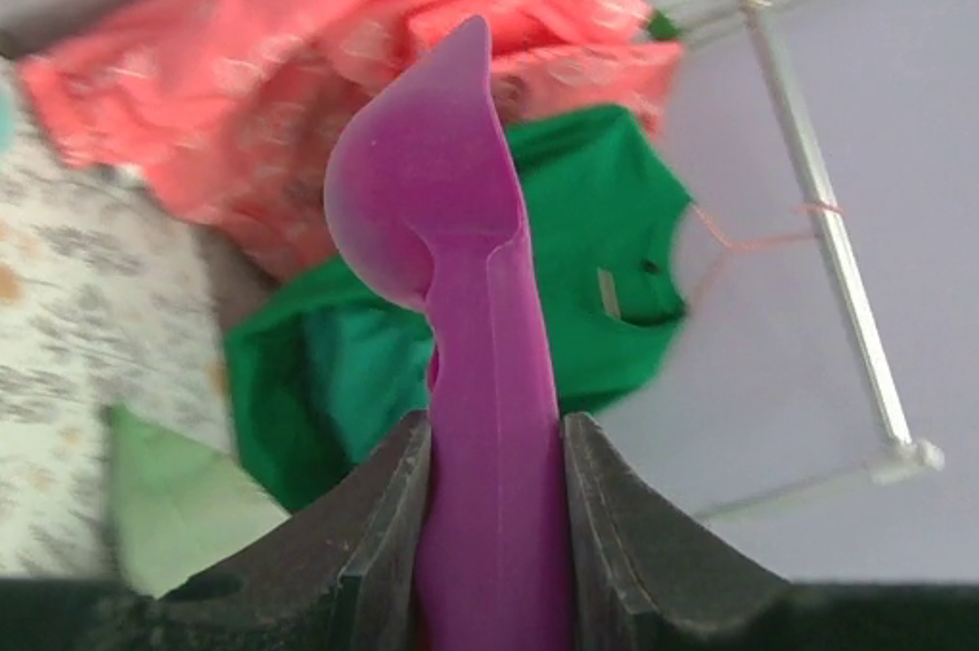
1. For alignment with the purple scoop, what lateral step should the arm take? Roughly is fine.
left by 17 mm
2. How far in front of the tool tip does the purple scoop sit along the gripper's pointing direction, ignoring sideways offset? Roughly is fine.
~56 mm
